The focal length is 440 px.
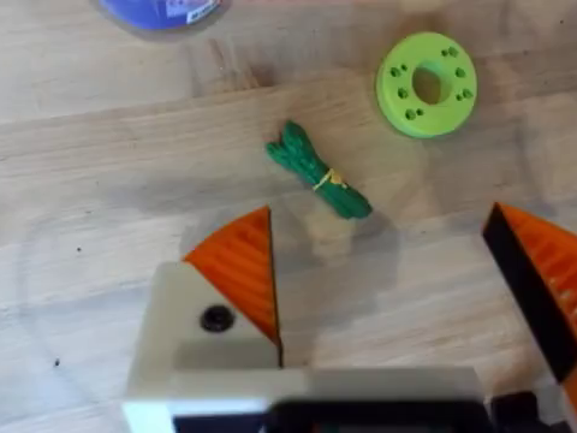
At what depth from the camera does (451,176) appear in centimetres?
41.8

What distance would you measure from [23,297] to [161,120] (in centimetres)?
17.9

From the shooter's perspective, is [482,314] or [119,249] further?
[482,314]

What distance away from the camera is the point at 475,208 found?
42.0 centimetres

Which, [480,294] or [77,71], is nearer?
[77,71]

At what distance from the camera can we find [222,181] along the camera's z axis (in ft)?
1.236

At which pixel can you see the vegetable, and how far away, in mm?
(317, 177), 372 mm

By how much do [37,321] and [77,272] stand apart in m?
0.047

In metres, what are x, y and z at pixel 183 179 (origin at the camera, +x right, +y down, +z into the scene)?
(-0.089, -0.031, 0.370)

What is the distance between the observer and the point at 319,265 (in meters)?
0.385

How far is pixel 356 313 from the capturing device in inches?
15.28

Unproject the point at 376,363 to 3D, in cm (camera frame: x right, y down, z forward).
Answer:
(7.8, 13.0, 38.8)

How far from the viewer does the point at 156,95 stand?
373mm

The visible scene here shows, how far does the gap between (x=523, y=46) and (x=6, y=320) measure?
53.3 centimetres

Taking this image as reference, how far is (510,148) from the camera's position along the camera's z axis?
43.3 centimetres

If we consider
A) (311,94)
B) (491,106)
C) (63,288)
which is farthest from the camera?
(491,106)

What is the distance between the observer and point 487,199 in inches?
16.67

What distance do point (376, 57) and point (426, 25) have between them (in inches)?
2.46
